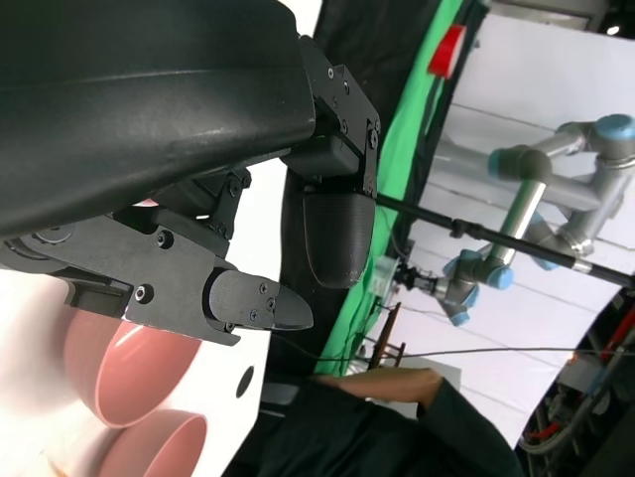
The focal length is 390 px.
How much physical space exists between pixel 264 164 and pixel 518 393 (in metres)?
2.155

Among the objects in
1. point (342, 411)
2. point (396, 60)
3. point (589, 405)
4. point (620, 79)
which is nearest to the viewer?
point (396, 60)

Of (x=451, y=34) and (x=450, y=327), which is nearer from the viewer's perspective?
(x=451, y=34)

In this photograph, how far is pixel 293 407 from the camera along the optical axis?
922mm

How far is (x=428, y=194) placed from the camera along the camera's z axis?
1976 mm

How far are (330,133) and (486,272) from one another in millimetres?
1230

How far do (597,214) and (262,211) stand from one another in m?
1.402

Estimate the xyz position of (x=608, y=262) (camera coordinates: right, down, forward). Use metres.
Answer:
(1.234, 0.105, 1.682)

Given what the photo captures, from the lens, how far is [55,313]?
26.3 centimetres

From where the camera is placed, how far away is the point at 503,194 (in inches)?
72.45

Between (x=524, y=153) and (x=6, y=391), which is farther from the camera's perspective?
(x=524, y=153)

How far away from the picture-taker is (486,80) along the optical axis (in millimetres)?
1681

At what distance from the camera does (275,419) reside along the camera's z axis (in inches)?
35.54

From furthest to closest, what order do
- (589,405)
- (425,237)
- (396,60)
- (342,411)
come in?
(589,405) > (425,237) > (342,411) > (396,60)

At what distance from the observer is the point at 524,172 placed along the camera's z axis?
122.8 cm

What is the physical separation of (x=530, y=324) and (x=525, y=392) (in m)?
0.413

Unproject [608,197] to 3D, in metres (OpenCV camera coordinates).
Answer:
(1.028, -0.148, 1.401)

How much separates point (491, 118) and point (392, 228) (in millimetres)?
986

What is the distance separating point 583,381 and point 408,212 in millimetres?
3518

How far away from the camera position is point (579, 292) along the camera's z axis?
181.8cm

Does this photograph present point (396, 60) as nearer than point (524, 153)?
Yes

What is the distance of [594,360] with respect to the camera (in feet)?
10.657

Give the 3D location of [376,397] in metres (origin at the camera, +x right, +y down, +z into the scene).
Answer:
(0.134, 0.398, 0.979)
